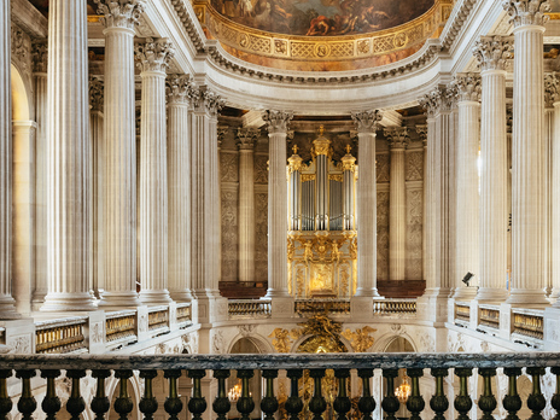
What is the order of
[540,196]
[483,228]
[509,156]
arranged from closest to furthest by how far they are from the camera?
[540,196] → [483,228] → [509,156]

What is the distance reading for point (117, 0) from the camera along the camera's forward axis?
22.0 m

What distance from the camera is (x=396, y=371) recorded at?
703 centimetres

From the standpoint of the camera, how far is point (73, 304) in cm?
1748

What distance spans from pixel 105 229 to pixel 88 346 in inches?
222

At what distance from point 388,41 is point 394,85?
243 centimetres

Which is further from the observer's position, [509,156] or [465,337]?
[509,156]

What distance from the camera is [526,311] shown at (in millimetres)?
19730

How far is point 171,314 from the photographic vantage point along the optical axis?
85.0 feet

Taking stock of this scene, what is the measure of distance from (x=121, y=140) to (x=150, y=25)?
4.84m

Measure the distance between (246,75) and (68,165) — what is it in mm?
18071

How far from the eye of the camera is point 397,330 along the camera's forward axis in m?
33.4

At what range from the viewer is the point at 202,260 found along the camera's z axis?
3169cm

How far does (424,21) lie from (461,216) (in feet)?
32.0

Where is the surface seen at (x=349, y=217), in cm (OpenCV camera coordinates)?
(330, 37, 3725)

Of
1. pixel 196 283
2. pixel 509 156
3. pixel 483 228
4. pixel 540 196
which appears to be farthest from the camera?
pixel 509 156

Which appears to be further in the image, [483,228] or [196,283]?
[196,283]

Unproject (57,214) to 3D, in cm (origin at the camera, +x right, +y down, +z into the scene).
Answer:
(-486, 10, 1755)

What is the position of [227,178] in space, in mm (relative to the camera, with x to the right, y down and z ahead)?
(-2677, -1637, 40670)

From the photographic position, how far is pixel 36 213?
89.1ft

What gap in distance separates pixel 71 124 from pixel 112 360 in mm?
11620

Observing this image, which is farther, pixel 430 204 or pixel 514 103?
pixel 430 204

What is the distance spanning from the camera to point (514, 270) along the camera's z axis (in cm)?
2187
